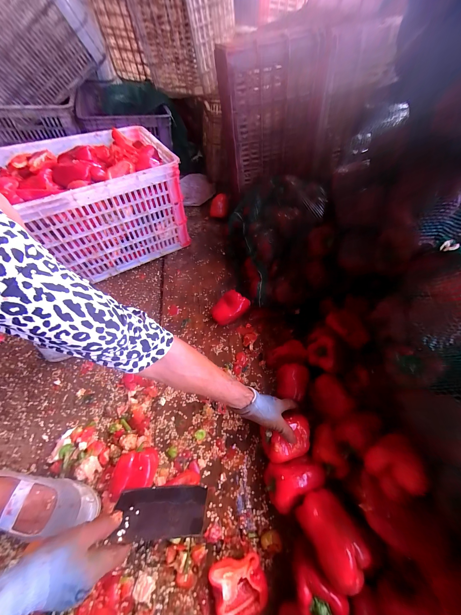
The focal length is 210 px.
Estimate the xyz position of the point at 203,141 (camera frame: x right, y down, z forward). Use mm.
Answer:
(-132, -817, 1051)

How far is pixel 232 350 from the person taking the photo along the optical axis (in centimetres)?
61.5

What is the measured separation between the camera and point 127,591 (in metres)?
0.37

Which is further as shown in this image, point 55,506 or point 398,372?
point 55,506

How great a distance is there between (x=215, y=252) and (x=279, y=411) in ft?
2.03

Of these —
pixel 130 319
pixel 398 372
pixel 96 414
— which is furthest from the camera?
pixel 96 414

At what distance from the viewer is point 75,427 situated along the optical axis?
49.4 cm

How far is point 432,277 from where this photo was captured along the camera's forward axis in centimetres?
33.6

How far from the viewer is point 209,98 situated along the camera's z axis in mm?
949

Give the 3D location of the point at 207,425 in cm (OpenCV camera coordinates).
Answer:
(-5.3, 27.7, 50.3)

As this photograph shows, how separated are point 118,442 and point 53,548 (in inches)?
7.81

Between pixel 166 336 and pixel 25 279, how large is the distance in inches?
6.63

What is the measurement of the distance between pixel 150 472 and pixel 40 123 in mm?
1272

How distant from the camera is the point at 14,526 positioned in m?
0.37

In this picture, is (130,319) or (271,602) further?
(271,602)

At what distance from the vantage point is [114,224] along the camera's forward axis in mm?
614

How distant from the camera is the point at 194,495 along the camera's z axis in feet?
1.20

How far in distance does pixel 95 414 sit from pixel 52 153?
28.86 inches

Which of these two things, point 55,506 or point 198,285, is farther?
point 198,285

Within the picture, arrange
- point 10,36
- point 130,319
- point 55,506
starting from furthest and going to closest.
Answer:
point 10,36
point 55,506
point 130,319

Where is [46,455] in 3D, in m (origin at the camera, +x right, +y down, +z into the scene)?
(-0.399, 0.321, 0.462)

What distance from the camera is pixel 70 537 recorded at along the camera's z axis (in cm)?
29.0

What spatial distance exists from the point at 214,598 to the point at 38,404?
1.735ft
